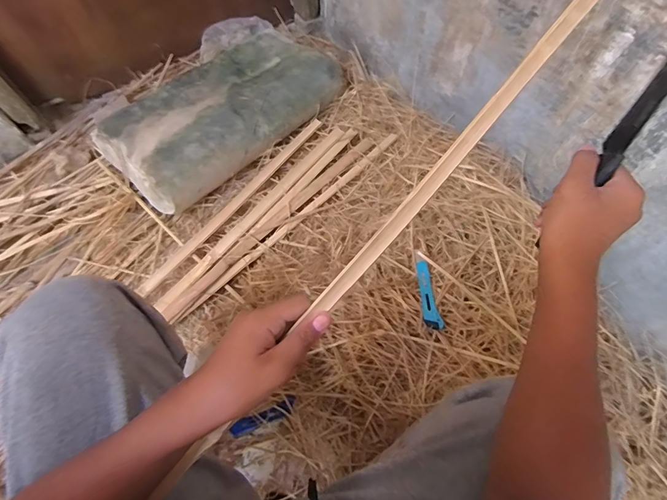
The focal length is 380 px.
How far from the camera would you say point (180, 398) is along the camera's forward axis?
31.4cm

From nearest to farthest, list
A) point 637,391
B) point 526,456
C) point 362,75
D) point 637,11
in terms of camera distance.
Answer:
1. point 526,456
2. point 637,11
3. point 637,391
4. point 362,75

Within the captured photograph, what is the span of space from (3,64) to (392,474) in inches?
51.10

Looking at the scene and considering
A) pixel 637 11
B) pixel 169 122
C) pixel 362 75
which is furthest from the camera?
pixel 362 75

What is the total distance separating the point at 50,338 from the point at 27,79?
1007 millimetres

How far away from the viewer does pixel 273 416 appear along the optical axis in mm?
751

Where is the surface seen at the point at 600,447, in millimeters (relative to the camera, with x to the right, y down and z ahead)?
(195, 144, 280)

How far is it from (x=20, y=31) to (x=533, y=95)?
3.900ft

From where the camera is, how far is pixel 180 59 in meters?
1.148

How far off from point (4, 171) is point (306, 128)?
785 millimetres

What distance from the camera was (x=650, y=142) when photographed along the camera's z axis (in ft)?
1.811

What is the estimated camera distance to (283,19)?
1245 millimetres

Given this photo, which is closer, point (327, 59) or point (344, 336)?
point (344, 336)

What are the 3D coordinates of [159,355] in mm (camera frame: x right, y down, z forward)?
(-205, 125, 452)

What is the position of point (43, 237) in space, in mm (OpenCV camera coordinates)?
(-679, -29, 897)

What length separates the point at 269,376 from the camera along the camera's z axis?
31.8 cm

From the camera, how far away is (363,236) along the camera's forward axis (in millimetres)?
863

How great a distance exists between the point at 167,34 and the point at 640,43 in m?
1.127

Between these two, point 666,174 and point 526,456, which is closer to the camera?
point 526,456

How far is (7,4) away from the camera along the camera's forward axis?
890mm

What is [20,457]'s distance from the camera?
1.225 ft

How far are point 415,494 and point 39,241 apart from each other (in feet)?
3.143

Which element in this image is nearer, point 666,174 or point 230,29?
point 666,174
